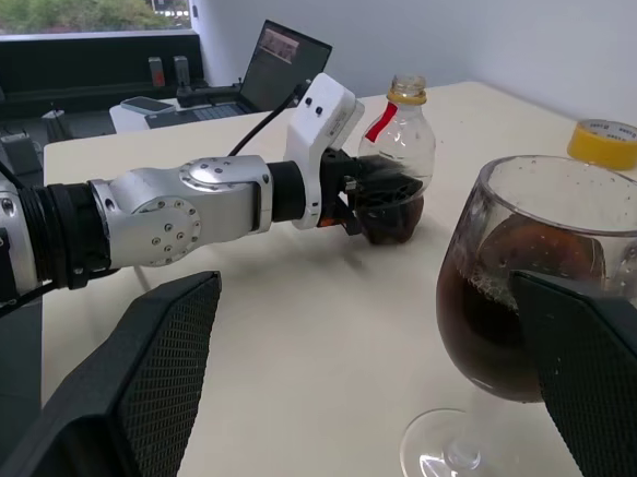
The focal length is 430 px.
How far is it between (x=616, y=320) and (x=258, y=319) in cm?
27.8

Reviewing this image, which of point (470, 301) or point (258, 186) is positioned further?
point (258, 186)

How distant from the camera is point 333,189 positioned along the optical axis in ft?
1.134

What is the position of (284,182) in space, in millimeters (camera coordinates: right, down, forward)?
(-26, -42, 327)

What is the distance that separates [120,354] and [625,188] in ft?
0.623

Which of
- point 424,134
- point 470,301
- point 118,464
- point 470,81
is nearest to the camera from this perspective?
point 118,464

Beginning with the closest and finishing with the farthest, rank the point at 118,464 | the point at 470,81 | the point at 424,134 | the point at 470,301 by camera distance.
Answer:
the point at 118,464, the point at 470,301, the point at 424,134, the point at 470,81

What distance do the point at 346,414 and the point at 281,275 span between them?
0.139 meters

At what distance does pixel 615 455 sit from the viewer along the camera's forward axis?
0.067m

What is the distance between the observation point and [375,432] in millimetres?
257

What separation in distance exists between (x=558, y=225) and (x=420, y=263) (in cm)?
24.6

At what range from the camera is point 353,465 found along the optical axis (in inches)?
9.48

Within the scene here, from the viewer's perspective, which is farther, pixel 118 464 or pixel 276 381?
pixel 276 381

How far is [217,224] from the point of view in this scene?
30.8 centimetres

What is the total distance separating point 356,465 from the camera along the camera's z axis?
241 mm

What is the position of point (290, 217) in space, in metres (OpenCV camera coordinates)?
(-0.023, -0.016, 0.343)

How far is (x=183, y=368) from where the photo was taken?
7.8 centimetres

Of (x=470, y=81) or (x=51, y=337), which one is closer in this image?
(x=51, y=337)

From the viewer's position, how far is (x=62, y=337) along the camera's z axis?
1.003 ft

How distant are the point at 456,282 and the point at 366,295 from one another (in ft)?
0.589

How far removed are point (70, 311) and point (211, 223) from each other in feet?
0.445

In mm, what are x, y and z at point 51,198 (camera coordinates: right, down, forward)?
(-161, -24, 259)

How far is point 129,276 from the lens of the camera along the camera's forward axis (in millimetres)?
364
